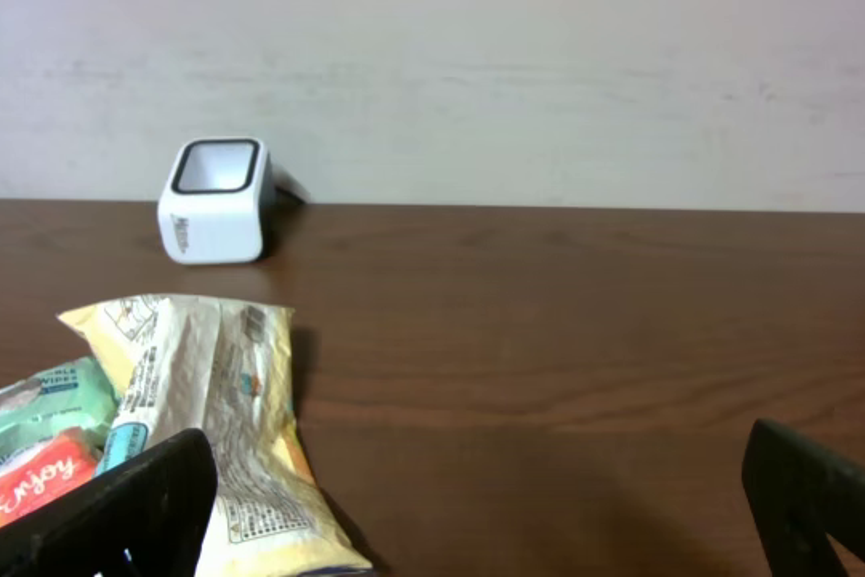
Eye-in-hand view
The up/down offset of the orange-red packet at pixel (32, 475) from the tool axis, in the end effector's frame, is 10.4 centimetres down.
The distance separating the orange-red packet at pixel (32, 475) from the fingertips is 24.8 centimetres.
